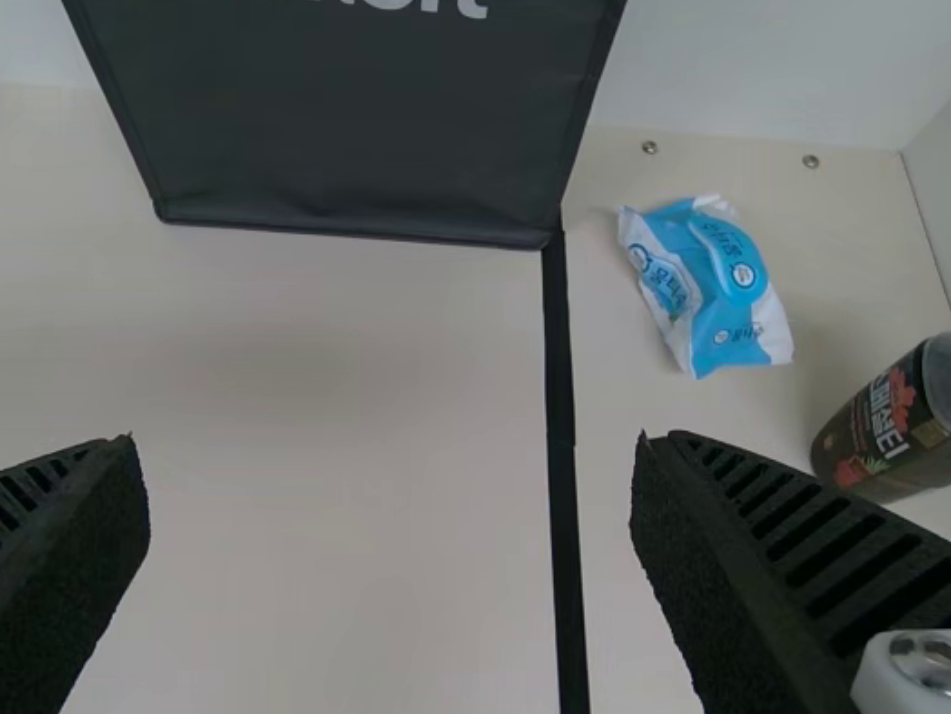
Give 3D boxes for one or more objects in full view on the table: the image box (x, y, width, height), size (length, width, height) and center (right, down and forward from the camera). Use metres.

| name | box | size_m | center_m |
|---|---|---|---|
| blue and white packet | [619, 194, 174, 186] | [0.130, 0.086, 0.067] | [0.159, -0.052, 0.508] |

